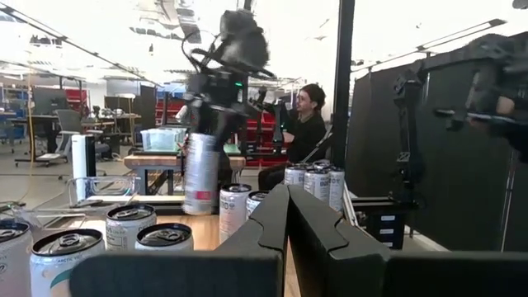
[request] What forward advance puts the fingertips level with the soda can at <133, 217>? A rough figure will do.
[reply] ~0.18 meters.
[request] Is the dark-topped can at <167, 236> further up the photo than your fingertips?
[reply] No.
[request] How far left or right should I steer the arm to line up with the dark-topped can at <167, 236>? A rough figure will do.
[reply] Left by 0.11 meters.
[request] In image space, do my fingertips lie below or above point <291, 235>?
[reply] Above.
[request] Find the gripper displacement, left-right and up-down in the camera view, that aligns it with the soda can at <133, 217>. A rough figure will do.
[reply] Left by 0.17 meters, then down by 0.13 meters.
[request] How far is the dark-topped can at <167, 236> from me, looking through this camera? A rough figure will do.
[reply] ~0.28 meters.
